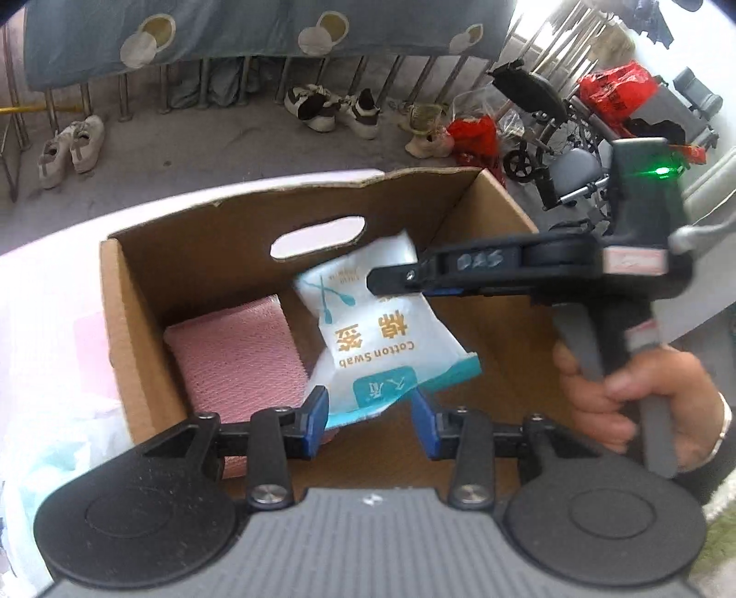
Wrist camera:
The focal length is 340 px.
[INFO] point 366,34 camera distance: 35.1 inches
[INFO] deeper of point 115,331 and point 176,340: point 176,340
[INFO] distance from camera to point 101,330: 8.3 inches
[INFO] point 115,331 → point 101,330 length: 5.8 inches
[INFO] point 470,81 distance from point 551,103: 23.1 inches
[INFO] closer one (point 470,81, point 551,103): point 551,103
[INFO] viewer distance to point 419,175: 9.0 inches
